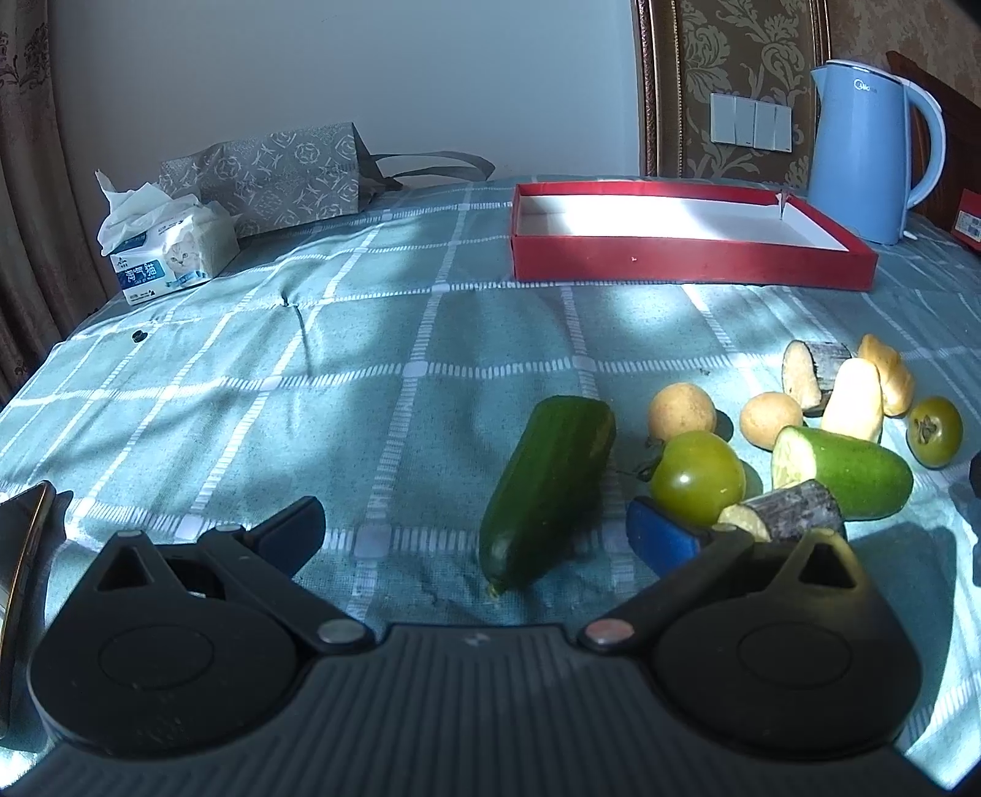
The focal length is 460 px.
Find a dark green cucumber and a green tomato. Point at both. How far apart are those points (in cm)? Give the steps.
Dark green cucumber: at (543, 496), depth ≈ 13.5 cm
Green tomato: at (699, 477), depth ≈ 13.5 cm
Difference in the image plane ≈ 5.3 cm
Depth difference = 13.5 - 13.5 = 0.0 cm
Total distance = √(difference in the image plane² + depth difference²) = √(5.3² + 0.0²) = 5.3 cm
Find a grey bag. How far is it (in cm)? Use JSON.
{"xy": [291, 178], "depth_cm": 48.8}
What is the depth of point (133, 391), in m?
0.266
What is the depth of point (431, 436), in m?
0.199
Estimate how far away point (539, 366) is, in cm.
23.5
